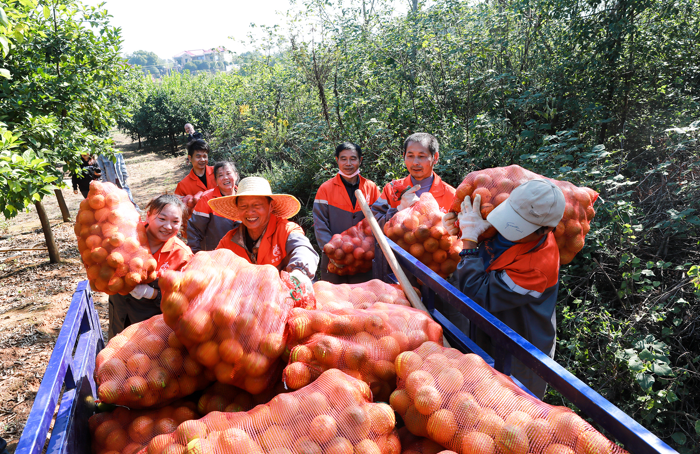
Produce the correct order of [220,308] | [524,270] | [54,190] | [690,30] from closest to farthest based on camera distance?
[220,308] → [524,270] → [690,30] → [54,190]

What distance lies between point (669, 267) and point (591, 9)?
334cm

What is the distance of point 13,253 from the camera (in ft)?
24.0

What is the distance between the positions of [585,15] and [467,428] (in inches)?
221

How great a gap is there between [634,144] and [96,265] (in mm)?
5526

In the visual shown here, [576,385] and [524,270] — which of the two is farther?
[524,270]

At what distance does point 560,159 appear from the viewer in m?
4.11

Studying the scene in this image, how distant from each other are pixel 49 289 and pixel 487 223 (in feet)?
20.6

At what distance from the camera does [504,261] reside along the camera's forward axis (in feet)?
6.87

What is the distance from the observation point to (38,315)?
16.6 ft

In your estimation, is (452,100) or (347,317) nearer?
(347,317)

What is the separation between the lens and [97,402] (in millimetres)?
1820

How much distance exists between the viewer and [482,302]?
216 cm

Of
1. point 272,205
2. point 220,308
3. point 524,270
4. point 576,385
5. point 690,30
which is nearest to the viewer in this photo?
point 576,385

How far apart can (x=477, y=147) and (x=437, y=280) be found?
150 inches

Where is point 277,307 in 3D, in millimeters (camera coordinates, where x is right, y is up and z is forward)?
(-300, -332, 1695)

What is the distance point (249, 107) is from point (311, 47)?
376cm

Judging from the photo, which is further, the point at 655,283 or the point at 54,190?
the point at 54,190

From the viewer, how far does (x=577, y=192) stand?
2.30 m

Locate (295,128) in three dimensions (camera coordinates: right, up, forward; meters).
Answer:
(-1.19, 2.14, 8.87)

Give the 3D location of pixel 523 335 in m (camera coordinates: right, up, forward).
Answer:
(0.93, -0.58, 2.23)

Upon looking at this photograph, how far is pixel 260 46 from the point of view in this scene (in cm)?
988

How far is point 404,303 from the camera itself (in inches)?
84.0
